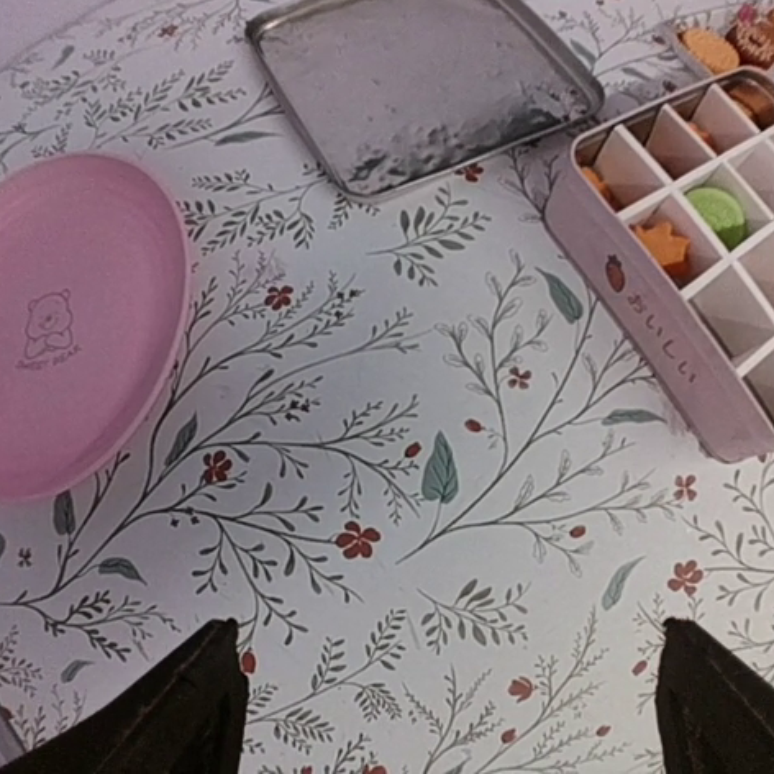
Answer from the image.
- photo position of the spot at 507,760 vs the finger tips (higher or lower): lower
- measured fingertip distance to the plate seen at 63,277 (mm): 294
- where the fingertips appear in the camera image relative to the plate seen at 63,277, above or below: below
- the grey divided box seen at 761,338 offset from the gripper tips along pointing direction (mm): 168
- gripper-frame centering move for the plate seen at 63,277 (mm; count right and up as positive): (-218, 23)
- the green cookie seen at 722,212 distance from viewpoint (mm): 265
